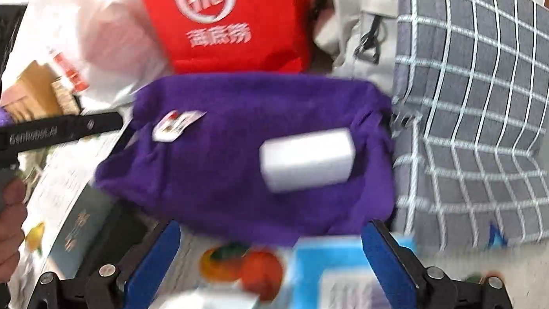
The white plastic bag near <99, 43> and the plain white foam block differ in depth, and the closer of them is the plain white foam block.
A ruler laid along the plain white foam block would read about 0.083 m.
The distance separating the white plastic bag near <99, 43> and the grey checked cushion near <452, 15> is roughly 0.468 m.
